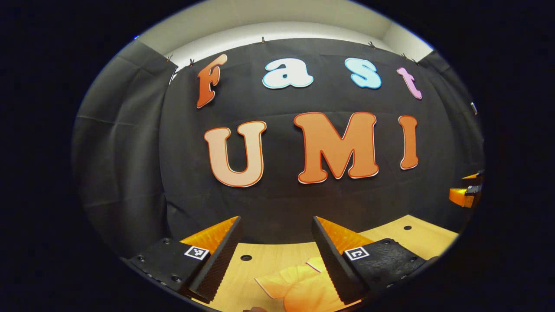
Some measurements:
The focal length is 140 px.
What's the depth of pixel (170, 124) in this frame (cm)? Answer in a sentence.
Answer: The depth of pixel (170, 124) is 60.6 centimetres.
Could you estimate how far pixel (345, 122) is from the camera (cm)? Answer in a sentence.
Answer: Looking through the camera, pixel (345, 122) is about 51.8 centimetres away.
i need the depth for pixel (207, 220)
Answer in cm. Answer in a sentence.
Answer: The range from the camera to pixel (207, 220) is 60.3 centimetres.
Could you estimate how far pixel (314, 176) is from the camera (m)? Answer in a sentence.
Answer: Measured from the camera, pixel (314, 176) is 0.557 metres away.
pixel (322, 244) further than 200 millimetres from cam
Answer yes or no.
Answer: No.
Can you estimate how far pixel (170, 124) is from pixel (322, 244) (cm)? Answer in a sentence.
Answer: A straight line from pixel (322, 244) to pixel (170, 124) would be 89.4 centimetres long.
